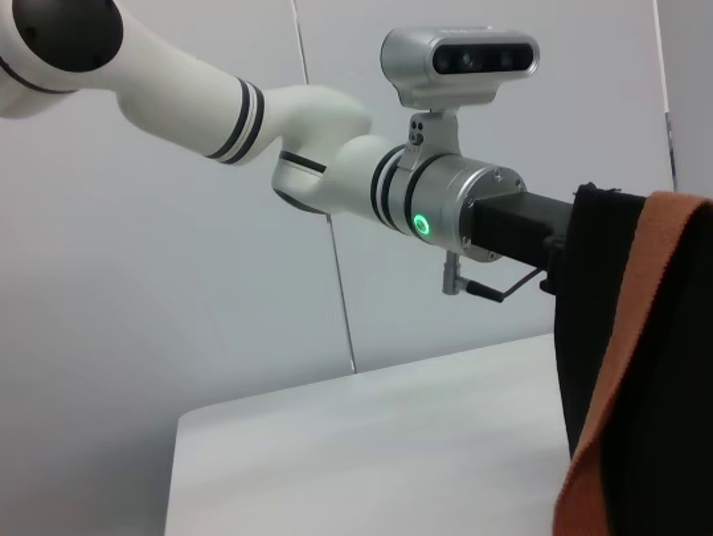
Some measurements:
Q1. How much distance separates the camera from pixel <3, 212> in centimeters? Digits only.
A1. 74.6

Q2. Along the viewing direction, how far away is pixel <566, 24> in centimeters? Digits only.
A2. 84.2

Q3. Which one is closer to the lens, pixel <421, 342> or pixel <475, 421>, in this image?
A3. pixel <475, 421>

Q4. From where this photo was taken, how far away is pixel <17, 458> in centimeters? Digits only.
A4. 76.9

